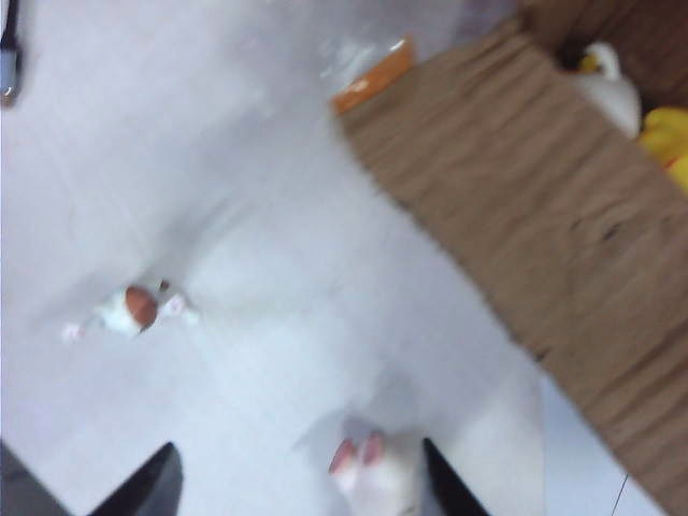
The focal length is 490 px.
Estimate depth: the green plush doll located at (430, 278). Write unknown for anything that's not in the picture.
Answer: unknown
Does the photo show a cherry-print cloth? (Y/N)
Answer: N
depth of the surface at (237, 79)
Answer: 25.4 cm
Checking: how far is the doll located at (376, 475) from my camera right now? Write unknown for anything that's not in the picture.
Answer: 21.2 cm
